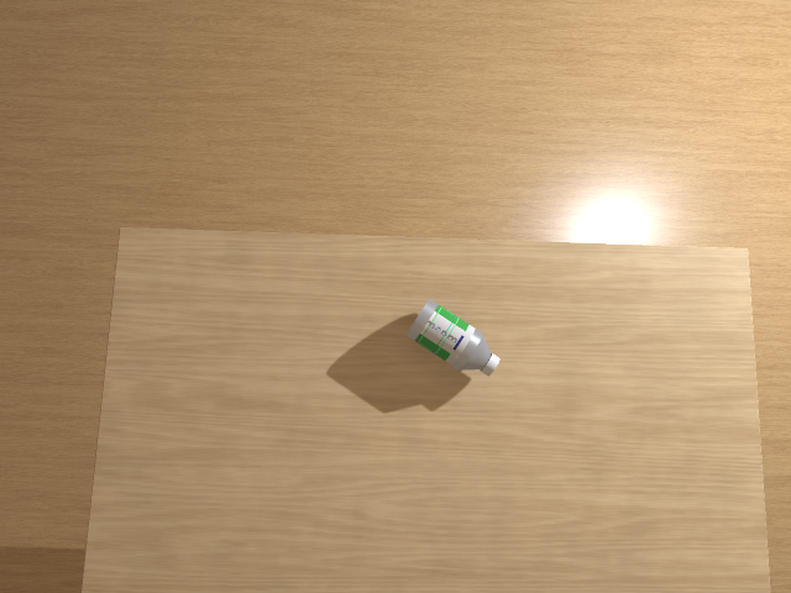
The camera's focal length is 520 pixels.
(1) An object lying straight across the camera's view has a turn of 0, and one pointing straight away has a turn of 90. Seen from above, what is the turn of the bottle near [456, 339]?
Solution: ~34 degrees.
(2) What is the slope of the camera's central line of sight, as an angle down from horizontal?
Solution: ~82 degrees.
